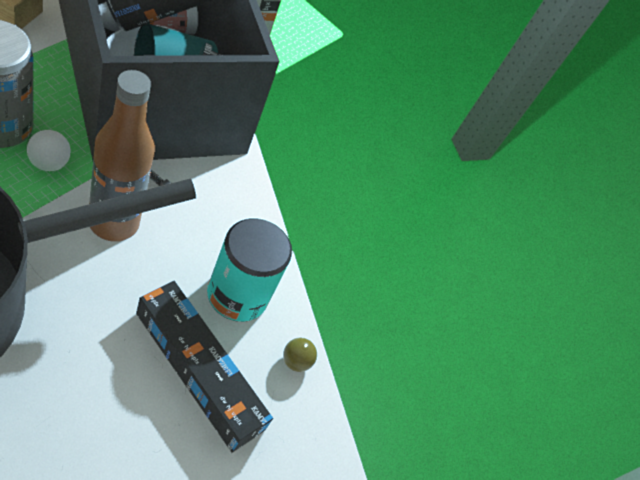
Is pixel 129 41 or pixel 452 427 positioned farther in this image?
pixel 452 427

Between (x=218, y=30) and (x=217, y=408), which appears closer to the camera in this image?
(x=217, y=408)

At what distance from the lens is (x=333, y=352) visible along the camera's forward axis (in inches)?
73.04

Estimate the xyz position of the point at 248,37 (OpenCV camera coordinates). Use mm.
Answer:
(-88, -249, 936)

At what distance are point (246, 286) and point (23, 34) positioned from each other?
0.368 meters

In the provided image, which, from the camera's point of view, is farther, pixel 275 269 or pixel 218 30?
pixel 218 30

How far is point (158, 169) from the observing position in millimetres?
956

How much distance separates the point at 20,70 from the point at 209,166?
25.8 cm

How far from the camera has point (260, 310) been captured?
0.862m

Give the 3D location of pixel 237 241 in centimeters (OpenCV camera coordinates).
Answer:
(-8.6, 0.2, 79.8)

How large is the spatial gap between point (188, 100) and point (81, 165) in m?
0.158

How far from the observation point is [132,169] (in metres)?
0.777

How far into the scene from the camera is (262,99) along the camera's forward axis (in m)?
0.926

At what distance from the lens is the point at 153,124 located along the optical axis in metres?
0.903

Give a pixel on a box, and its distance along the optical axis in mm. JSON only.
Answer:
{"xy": [203, 365], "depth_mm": 787}

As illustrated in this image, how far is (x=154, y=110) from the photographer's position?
0.883 meters

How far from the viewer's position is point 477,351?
1.985 m

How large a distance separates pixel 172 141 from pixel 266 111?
1.317 m
